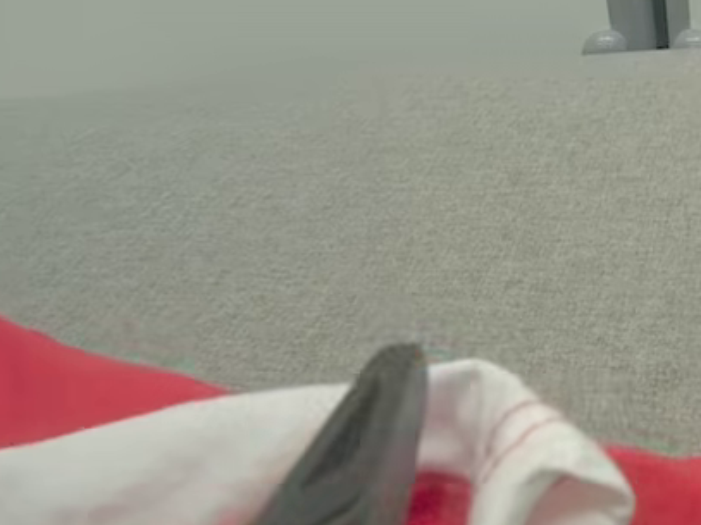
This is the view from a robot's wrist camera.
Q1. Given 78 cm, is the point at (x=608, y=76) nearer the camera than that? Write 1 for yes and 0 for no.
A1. 1

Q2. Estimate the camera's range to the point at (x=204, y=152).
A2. approx. 37.7 cm

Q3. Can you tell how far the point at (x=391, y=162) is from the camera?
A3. approx. 32.0 cm

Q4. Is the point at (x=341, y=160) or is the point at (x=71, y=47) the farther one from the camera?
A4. the point at (x=71, y=47)

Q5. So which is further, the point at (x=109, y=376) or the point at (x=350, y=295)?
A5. the point at (x=350, y=295)

